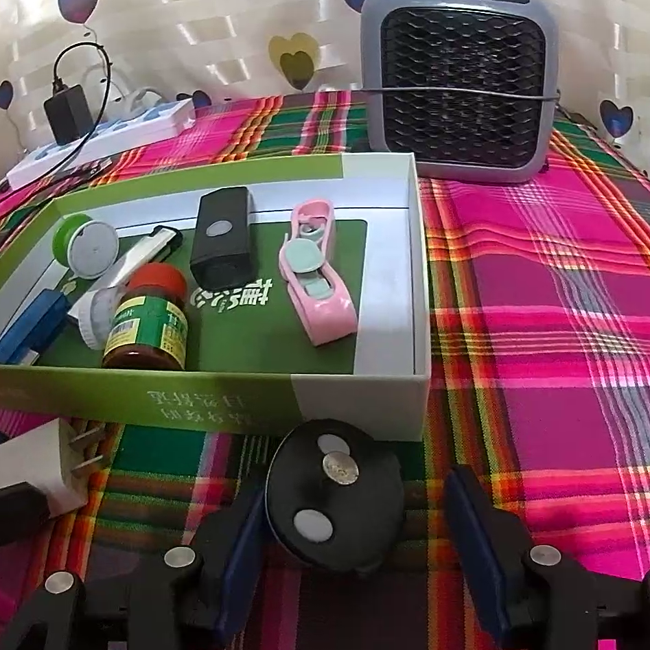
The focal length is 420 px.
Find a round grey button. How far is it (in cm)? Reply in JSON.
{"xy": [312, 526], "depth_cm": 10.1}
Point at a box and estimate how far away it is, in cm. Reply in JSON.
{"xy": [373, 188], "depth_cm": 21.5}
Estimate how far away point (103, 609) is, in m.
0.061
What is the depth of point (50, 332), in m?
0.175
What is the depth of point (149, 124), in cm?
34.6
